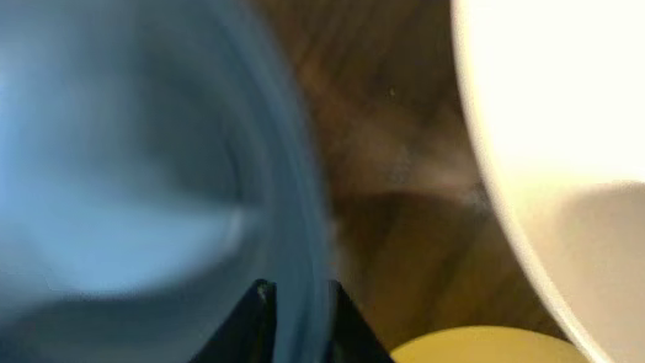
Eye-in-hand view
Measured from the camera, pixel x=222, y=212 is 12.8 centimetres away.
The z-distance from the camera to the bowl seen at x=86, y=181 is 12.9 centimetres.
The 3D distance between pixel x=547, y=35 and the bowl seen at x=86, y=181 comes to 14.7 centimetres.
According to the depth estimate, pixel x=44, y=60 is 12.3 centimetres from the camera.
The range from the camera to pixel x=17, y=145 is 12.7 centimetres.
